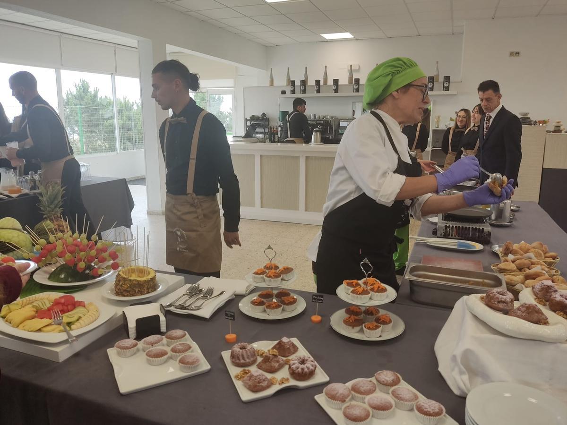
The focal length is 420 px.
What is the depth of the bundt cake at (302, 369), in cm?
98.6
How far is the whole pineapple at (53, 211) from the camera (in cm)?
228.7
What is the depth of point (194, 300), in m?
1.38
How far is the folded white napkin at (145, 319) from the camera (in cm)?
122.6
